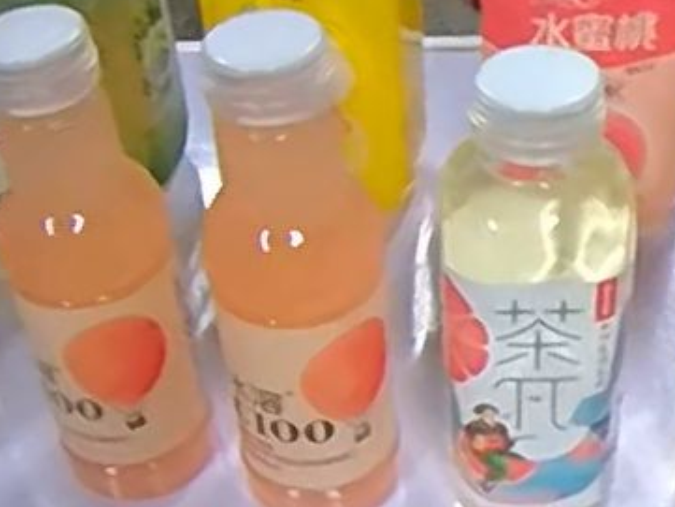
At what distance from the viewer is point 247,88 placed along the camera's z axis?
14.02 inches

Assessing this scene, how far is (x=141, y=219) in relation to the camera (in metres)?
0.41

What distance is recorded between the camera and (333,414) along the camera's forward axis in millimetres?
423

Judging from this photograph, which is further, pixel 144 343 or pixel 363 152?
pixel 363 152

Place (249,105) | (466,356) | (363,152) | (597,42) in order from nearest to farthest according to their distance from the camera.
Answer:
(249,105), (466,356), (597,42), (363,152)

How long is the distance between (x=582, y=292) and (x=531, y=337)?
23 mm

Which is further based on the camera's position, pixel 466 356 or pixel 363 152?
pixel 363 152

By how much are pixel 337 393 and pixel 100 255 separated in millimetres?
97

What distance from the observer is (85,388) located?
0.43 m

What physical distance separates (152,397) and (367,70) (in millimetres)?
187

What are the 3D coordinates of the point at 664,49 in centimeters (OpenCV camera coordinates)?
(14.2, -8.9, 51.4)

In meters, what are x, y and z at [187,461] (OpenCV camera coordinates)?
(-0.061, 0.084, 0.474)

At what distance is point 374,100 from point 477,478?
0.642 feet

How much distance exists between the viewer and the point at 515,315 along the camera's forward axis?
1.252 ft

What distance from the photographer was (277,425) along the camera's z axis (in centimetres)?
42.6

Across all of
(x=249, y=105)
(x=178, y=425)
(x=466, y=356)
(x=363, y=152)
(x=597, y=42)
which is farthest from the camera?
(x=363, y=152)

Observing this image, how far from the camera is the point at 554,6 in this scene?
0.50 meters

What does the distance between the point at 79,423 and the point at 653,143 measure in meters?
0.29

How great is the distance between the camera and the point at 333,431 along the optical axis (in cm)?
42.8

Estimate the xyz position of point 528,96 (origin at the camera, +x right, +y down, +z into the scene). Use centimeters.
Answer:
(5.8, -4.8, 35.8)

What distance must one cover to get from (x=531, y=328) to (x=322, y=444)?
3.71 inches

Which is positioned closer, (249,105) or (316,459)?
(249,105)

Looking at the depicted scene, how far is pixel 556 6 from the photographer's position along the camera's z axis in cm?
50.3
